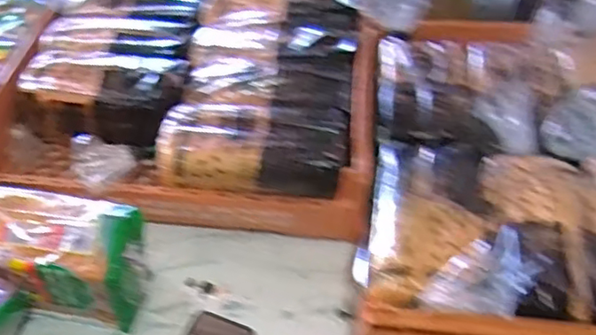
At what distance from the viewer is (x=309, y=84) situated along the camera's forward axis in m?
0.895

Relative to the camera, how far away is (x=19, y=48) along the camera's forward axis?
0.949 metres

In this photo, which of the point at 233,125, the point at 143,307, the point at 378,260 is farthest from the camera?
the point at 233,125

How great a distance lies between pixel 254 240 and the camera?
821 millimetres

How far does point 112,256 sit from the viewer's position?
2.181 ft

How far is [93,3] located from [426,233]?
74.5 cm

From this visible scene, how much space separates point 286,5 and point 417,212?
0.517 m

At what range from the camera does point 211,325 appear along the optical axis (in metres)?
0.709

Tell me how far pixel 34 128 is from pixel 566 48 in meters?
0.792

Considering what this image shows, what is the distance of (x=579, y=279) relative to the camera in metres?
0.636

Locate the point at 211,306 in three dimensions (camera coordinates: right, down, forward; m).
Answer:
(-0.107, 0.171, 0.739)

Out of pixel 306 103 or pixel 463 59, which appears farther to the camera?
pixel 463 59

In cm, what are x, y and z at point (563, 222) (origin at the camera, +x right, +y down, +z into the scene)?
(26.2, 5.8, 68.3)

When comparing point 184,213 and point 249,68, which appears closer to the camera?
point 184,213

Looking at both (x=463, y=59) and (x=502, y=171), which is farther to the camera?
(x=463, y=59)

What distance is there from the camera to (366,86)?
2.843ft

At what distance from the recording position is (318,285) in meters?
0.761

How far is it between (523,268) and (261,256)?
309 millimetres

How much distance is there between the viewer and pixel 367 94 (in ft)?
2.793

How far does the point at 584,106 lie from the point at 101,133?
1.979 feet

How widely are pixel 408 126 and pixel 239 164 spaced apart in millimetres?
230

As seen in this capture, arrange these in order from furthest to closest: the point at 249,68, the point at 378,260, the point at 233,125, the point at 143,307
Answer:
the point at 249,68 → the point at 233,125 → the point at 143,307 → the point at 378,260

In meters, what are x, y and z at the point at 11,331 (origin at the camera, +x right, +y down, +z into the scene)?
(-0.347, 0.199, 0.686)
